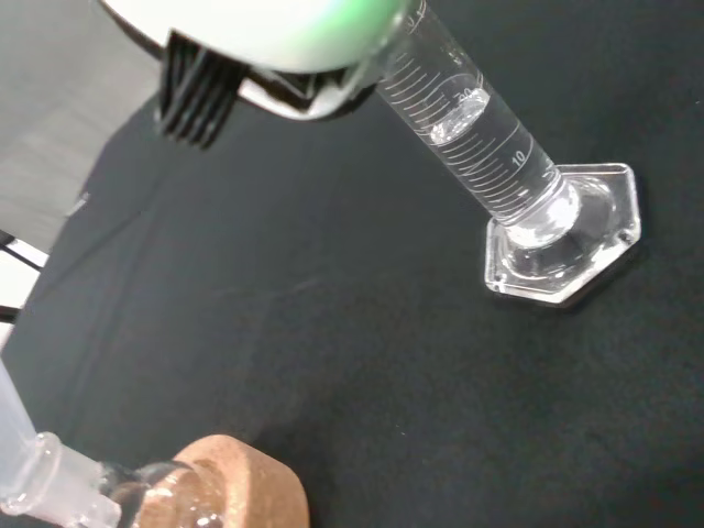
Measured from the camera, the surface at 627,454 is 0.180m away.
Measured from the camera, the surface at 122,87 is 1.598m away.
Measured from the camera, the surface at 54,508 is 0.214m away.
